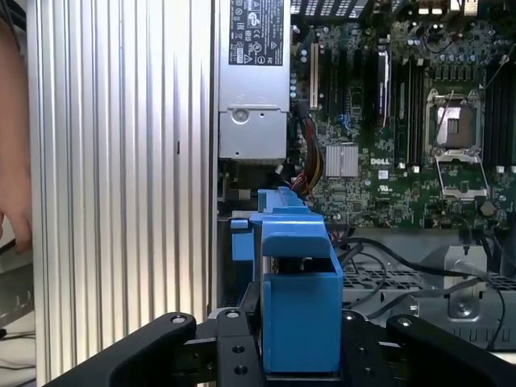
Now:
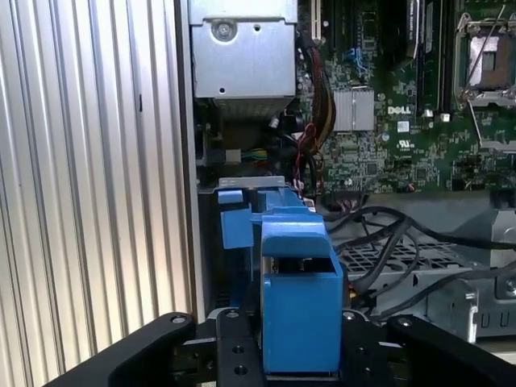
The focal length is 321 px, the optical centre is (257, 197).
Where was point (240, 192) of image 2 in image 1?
[246, 221]
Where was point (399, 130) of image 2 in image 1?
[379, 177]
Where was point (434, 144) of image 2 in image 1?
[408, 189]
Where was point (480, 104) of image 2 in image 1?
[445, 159]
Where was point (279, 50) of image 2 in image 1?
[276, 128]
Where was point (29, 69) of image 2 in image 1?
[99, 122]
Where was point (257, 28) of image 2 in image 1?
[262, 114]
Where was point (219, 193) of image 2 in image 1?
[232, 221]
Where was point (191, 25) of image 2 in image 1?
[219, 111]
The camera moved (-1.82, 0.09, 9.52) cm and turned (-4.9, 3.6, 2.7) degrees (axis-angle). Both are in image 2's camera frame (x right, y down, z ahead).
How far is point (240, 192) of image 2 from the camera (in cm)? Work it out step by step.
Same point in image 1: (246, 221)
Lens distortion: small
With the camera's turn undone = (246, 221) rotated by (4.9, -3.6, -2.7) degrees = (226, 195)
Disparity in x = 226 - 240 = -14 px
Pixels from centre = 226 - 257 = -31 px
Depth = (focal length * move right - pixels from centre * move ahead) / disparity = (321 * (-1.82) - (-31) * 9.52) / (-14) = (-584.22 - (-295.12)) / (-14) = -289.1 / (-14) = 20.7 cm
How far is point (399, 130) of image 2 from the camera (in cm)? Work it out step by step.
Same point in image 1: (379, 177)
Lens distortion: small
With the camera's turn undone = (379, 177) rotated by (4.9, -3.6, -2.7) degrees = (356, 145)
Disparity in x = 356 - 399 = -43 px
Pixels from centre = 356 - 257 = 99 px
Depth = (focal length * move right - pixels from centre * move ahead) / disparity = (321 * (-1.82) - 99 * 9.52) / (-43) = (-584.22 - 942.48) / (-43) = -1526.7 / (-43) = 35.5 cm
